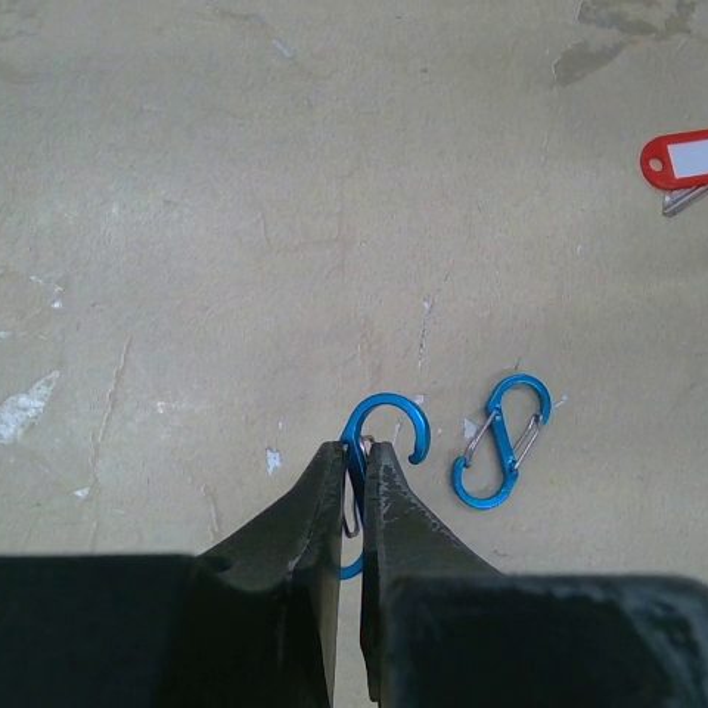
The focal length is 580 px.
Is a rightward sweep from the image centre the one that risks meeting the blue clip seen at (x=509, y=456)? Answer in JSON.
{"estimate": "yes"}
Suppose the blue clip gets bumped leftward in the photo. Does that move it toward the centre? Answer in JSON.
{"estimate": "yes"}
